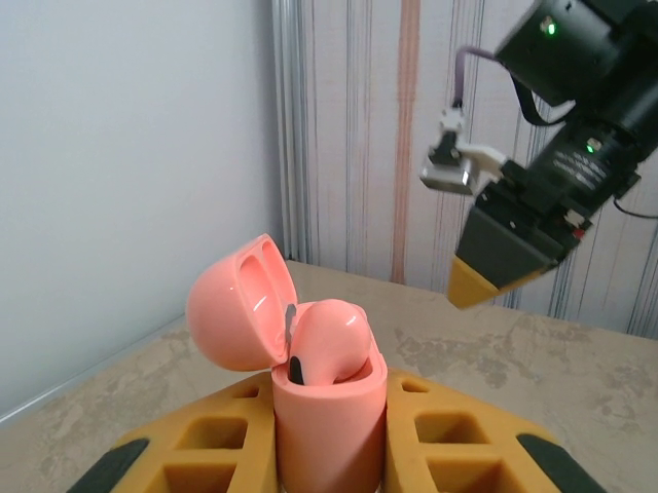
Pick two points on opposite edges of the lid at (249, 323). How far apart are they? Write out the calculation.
Real size ≈ 2.1 cm
Edges: (219, 261), (271, 366)
Size in the image = sqrt((271 - 219)^2 + (366 - 261)^2) = 117 px
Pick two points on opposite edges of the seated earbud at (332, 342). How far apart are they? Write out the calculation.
Real size ≈ 1.5 cm
Edges: (291, 342), (370, 342)
Size in the image = 370 - 291 = 79 px
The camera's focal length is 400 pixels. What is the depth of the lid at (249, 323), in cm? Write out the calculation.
Distance = focal length * real size / size in the image = 400 * 2.1 / 117 = 7.2 cm
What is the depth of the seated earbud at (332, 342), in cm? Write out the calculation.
Distance = focal length * real size / size in the image = 400 * 1.5 / 79 = 7.6 cm
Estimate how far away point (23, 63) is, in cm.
48.2
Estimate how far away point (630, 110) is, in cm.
25.1
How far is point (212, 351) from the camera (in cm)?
7.1
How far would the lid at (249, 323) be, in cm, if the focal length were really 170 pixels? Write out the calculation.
Distance = focal length * real size / size in the image = 170 * 2.1 / 117 = 3.1 cm
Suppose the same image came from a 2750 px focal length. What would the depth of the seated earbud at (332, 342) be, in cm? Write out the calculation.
Distance = focal length * real size / size in the image = 2750 * 1.5 / 79 = 52.2 cm
